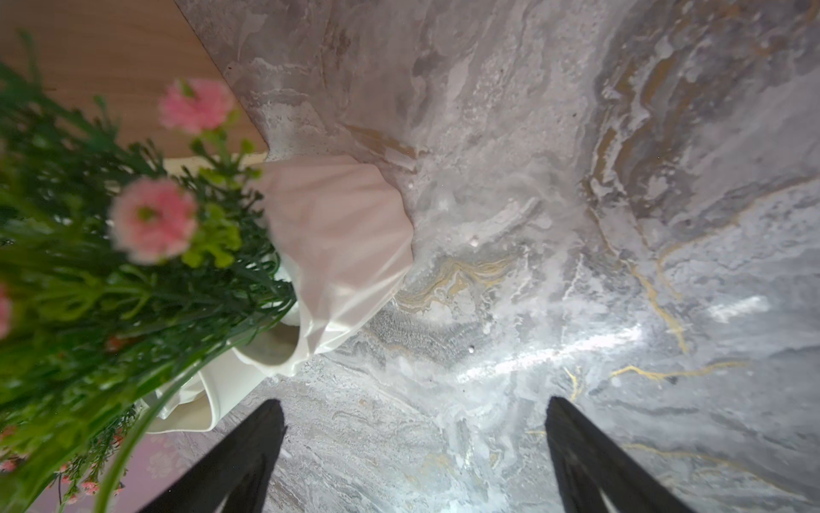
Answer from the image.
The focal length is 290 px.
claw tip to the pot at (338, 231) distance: 6.9 cm
